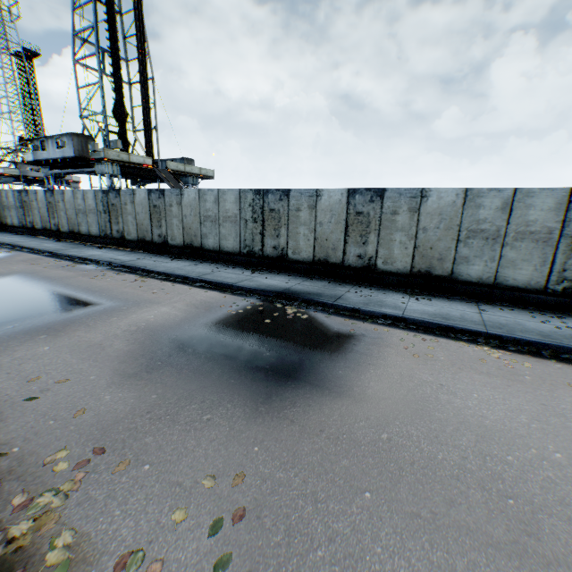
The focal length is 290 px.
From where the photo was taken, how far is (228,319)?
740 centimetres

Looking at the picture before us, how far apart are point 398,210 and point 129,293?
9370 mm

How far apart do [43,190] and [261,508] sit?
26.2 m

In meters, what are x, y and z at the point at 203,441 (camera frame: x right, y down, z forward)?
(-1.01, 1.91, 3.51)

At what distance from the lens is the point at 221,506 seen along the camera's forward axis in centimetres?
276

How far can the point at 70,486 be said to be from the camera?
289 cm

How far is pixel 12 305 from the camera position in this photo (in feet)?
25.8

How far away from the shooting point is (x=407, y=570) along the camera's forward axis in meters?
2.31

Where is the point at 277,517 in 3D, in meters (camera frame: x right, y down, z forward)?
(-0.08, 2.16, 2.68)

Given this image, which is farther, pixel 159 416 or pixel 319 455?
pixel 159 416

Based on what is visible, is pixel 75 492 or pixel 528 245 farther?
pixel 528 245

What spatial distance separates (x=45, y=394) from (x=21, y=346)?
2.20 metres

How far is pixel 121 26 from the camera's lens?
30000mm

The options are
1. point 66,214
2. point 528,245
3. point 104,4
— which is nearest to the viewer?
point 528,245

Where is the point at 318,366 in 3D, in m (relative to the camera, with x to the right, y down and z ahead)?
(0.60, 1.50, 5.30)

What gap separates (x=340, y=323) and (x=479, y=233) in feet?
17.7

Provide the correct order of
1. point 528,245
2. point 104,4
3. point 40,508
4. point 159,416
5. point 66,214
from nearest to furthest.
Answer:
point 40,508
point 159,416
point 528,245
point 66,214
point 104,4

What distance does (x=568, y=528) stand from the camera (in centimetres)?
267

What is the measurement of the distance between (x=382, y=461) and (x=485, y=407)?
7.11ft

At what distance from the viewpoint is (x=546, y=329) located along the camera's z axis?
6.96m

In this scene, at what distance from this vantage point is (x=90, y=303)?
8234mm

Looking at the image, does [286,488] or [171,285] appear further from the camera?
[171,285]

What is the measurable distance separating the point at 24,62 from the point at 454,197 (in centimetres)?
6951
